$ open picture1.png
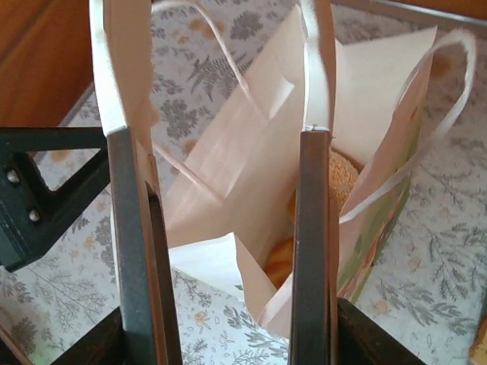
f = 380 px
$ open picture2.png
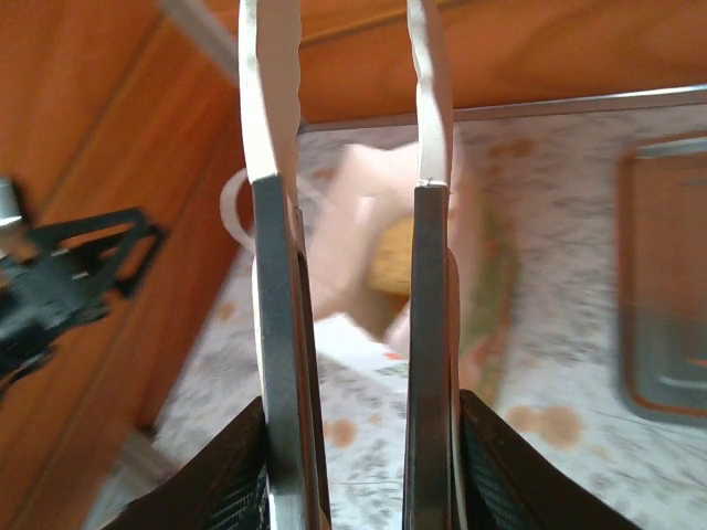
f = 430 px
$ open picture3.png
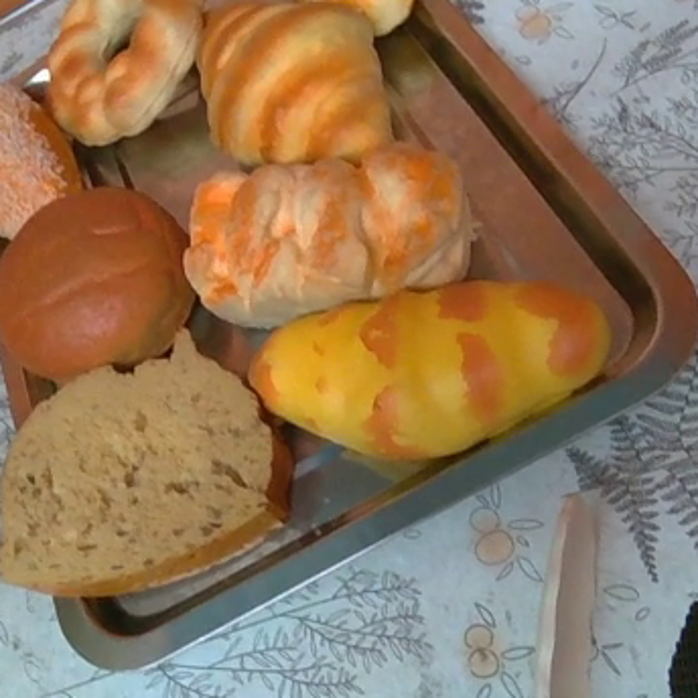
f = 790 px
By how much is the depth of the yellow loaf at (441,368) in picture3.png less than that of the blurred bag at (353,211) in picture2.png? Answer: 0.195 metres
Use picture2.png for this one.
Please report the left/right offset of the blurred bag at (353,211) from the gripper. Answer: left: 0.004 metres
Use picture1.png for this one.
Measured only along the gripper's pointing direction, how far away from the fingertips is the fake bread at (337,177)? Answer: 0.278 metres
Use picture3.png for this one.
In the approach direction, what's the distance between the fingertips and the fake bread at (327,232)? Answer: 0.201 metres
